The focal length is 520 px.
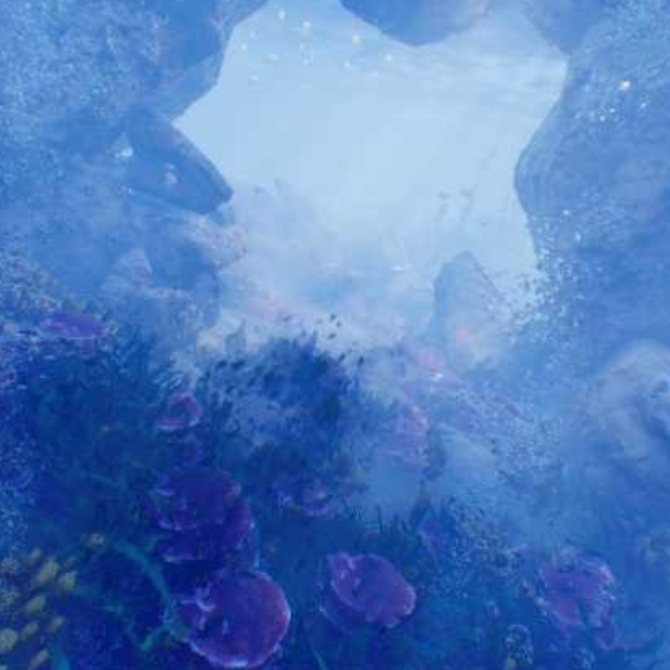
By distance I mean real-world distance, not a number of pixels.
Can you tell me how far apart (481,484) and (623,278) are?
18.6ft

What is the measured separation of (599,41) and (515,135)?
42.1 m

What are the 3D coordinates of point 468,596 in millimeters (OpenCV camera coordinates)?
(1855, 3602, 7673)

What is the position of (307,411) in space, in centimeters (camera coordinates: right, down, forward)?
(-62, 165, 1181)

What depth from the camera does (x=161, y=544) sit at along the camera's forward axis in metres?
5.53

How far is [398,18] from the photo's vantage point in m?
14.4

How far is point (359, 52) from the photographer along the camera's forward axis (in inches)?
1284

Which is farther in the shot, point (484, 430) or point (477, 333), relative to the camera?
point (477, 333)

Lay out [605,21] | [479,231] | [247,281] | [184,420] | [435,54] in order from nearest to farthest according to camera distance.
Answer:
[184,420], [605,21], [247,281], [435,54], [479,231]

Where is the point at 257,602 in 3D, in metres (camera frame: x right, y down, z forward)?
(-0.75, 2.54, 5.25)

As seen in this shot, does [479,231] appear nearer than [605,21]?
No

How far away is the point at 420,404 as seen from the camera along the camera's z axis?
1292 cm

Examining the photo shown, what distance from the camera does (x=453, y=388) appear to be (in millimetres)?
13730

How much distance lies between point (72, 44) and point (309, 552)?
1224 cm

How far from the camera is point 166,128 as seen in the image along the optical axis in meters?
12.8

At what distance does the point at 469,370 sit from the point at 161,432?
1062 centimetres

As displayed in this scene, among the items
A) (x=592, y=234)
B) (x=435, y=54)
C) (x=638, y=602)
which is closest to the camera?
(x=638, y=602)

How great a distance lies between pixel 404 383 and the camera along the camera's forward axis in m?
14.3

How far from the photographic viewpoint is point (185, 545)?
18.4 feet

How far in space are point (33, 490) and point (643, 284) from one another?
40.0 ft

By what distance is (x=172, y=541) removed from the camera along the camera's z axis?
5578 millimetres

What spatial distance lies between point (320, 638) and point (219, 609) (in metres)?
1.13

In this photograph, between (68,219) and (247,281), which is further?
(247,281)
